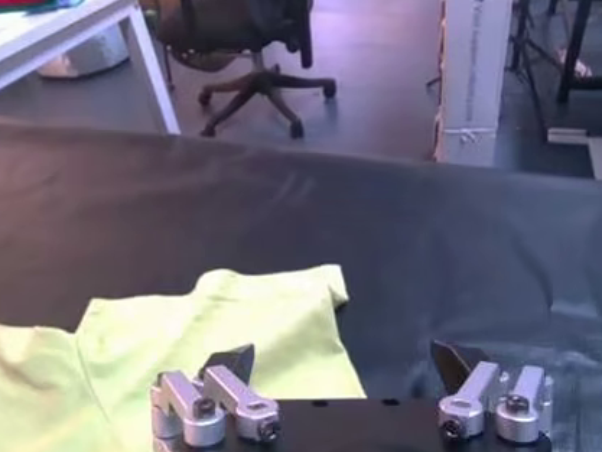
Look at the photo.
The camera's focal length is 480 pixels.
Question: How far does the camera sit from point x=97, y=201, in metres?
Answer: Roughly 0.392 metres.

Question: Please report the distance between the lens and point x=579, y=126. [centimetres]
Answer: Roughly 170.2 centimetres.

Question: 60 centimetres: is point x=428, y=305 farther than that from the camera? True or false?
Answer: False.

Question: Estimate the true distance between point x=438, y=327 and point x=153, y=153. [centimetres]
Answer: Roughly 29.9 centimetres.

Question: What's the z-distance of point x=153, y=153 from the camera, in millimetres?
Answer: Roughly 436 millimetres.

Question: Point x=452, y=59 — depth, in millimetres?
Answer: Roughly 912 millimetres.

